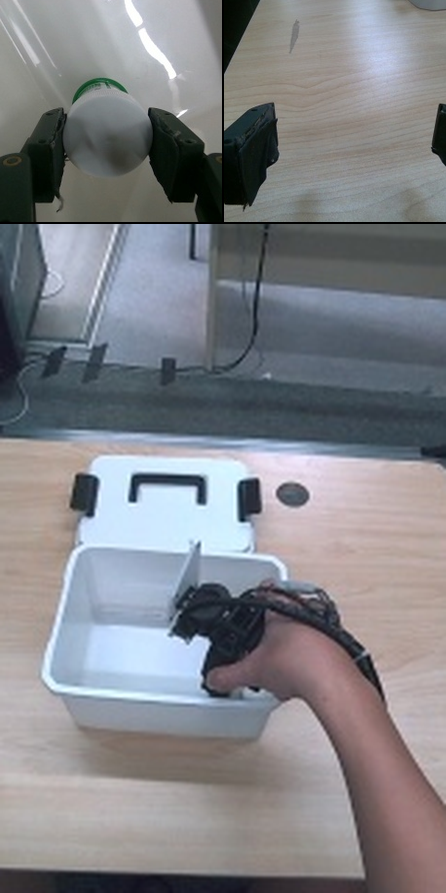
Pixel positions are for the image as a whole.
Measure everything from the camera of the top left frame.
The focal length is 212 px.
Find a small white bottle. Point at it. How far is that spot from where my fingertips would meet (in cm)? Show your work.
Where the fingertips would meet: at (105, 126), depth ≈ 11.2 cm
Small white bottle: at (107, 135), depth ≈ 9.0 cm
Forward = object depth − fingertip depth = 9.0 − 11.2 = -2.2 cm
Right of the fingertips ≈ -0.1 cm
Down from the fingertips ≈ 0.3 cm
Distance = √(forward² + right² + down²) = √((-2.2)² + (-0.1)² + 0.3²) = 2.2 cm
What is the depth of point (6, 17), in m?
0.151
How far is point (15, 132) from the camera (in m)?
0.180
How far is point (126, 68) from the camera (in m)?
0.160
